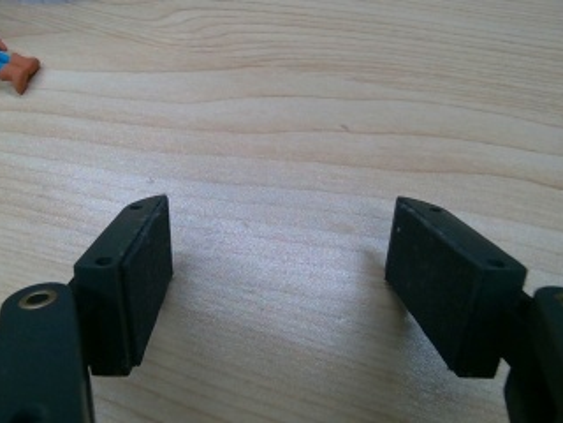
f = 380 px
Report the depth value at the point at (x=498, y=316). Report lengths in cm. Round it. About 7 cm.
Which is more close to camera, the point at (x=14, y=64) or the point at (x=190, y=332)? The point at (x=190, y=332).
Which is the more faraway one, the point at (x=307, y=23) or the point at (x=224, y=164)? The point at (x=307, y=23).
